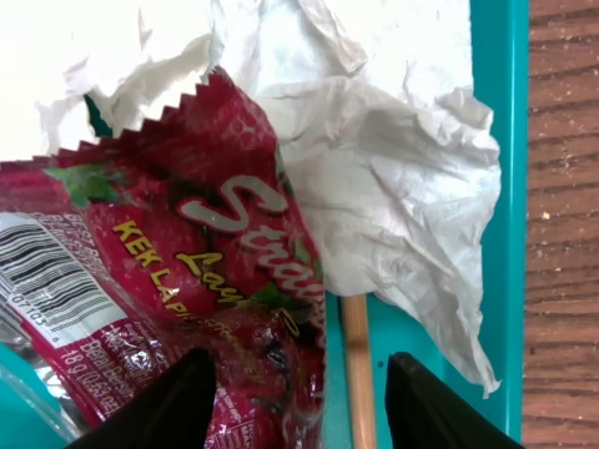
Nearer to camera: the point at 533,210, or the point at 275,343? the point at 275,343
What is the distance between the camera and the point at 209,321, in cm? 8.4 centimetres
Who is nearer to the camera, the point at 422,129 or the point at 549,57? the point at 422,129
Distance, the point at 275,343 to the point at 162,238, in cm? 3.4 centimetres
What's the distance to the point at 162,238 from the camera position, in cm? 6.8 centimetres
